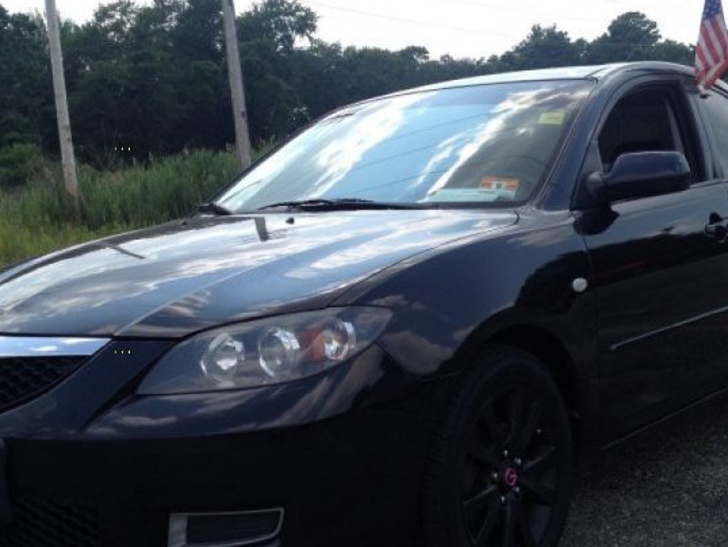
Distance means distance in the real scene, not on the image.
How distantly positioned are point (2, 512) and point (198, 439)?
1.73 feet

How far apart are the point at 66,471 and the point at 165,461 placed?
235mm

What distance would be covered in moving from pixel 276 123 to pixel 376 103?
58.7 metres

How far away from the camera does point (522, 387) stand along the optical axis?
286 cm

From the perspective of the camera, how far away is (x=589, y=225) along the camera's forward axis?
325cm

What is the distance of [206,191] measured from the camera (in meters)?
17.8

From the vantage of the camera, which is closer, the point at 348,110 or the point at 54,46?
the point at 348,110

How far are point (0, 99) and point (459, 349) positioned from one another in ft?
199

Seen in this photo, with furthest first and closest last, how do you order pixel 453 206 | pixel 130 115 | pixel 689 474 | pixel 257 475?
pixel 130 115 → pixel 689 474 → pixel 453 206 → pixel 257 475

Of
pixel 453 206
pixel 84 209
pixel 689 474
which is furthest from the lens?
pixel 84 209

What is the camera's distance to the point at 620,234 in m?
3.35

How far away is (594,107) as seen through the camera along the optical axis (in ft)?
11.7

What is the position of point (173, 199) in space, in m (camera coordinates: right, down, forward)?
(-3.21, -1.24, 17.55)

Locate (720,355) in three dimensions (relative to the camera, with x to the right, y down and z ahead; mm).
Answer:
(1329, 305, 3832)

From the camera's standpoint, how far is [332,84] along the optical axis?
223ft

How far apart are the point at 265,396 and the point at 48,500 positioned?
0.56 m

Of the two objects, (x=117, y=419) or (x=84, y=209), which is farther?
(x=84, y=209)

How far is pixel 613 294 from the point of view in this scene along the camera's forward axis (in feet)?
10.6

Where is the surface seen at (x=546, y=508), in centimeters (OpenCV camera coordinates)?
(52, 67, 293)

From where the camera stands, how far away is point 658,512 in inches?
138

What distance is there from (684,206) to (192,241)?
1766 millimetres

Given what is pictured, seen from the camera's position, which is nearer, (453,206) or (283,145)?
(453,206)

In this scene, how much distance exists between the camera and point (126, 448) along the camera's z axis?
2.32 m
